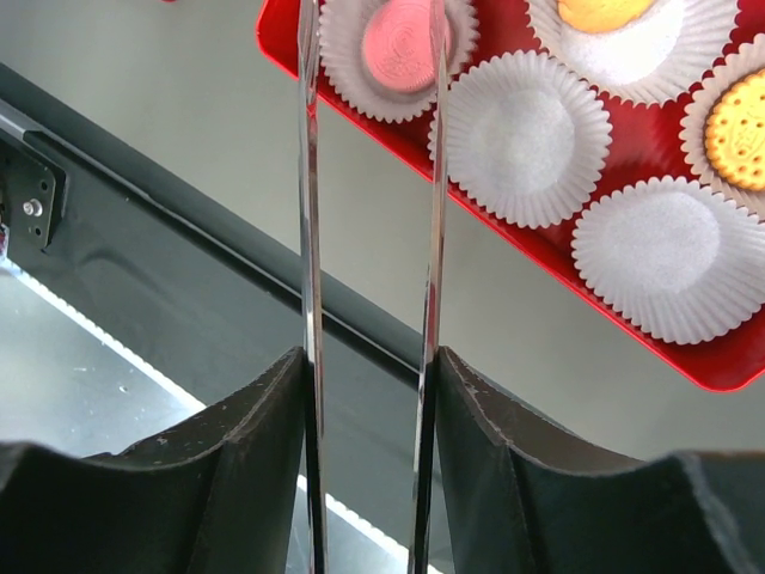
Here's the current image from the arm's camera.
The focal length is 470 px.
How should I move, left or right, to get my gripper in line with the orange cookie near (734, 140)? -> Right.
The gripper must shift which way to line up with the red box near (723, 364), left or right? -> Right.
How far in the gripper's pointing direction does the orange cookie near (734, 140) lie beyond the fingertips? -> ~8.9 centimeters.
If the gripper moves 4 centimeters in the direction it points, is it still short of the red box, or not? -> No.
